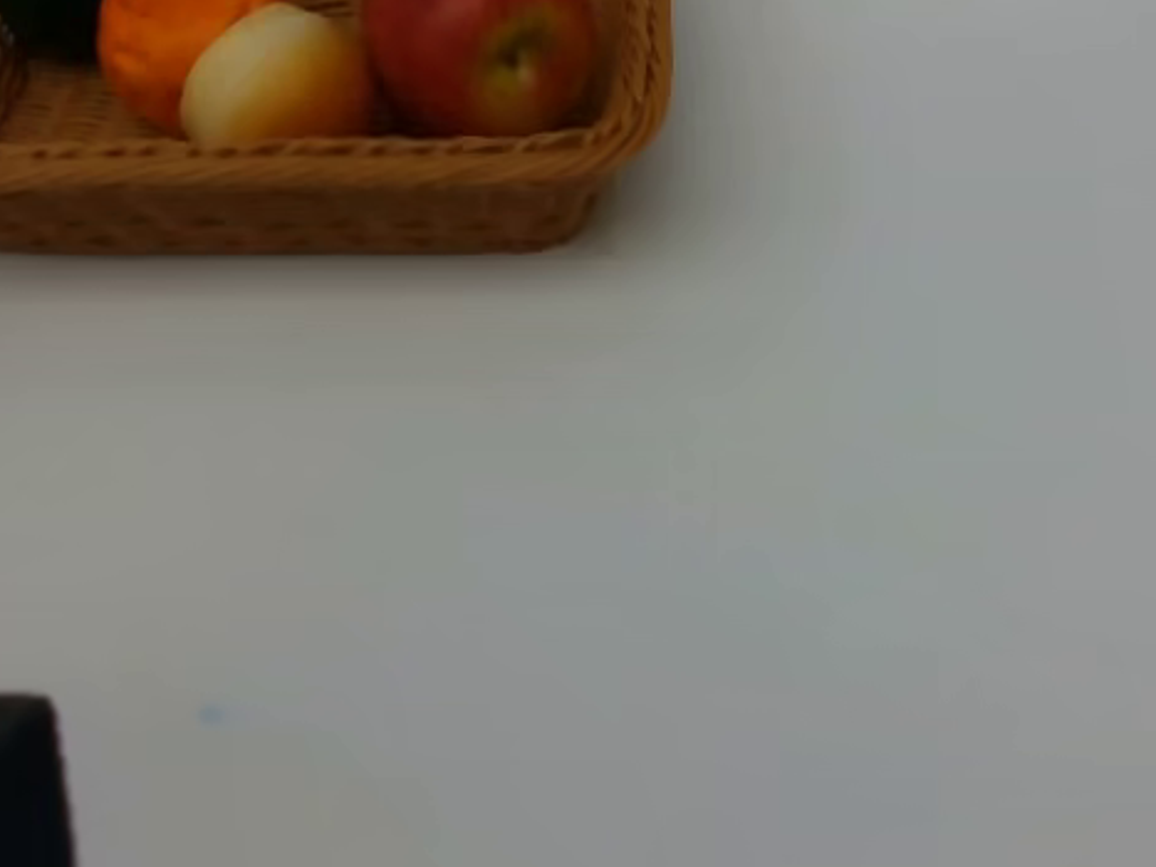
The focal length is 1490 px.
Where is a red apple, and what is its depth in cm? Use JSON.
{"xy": [481, 33], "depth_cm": 52.5}
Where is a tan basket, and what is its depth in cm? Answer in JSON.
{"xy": [18, 149], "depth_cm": 50.2}
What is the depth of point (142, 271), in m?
0.563
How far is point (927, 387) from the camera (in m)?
0.508
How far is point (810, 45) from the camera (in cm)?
64.8
